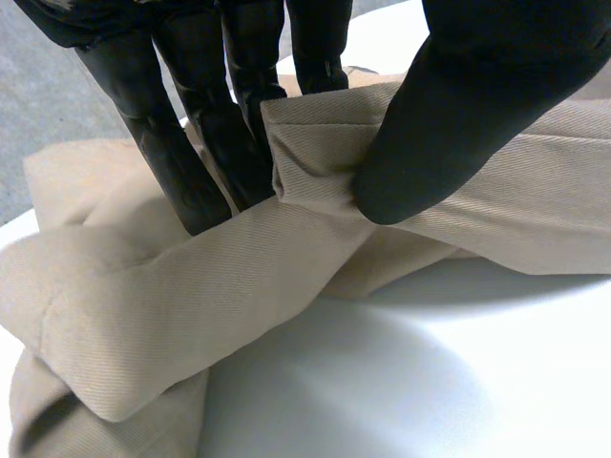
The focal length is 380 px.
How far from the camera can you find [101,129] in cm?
61.0

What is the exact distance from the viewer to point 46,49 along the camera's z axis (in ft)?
1.777

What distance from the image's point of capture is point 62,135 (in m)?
0.576

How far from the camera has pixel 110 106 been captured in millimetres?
612

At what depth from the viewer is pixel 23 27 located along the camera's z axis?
20.51 inches

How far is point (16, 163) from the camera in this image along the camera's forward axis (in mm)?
545

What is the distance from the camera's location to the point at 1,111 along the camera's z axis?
52.3 cm

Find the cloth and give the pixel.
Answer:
[315, 162]
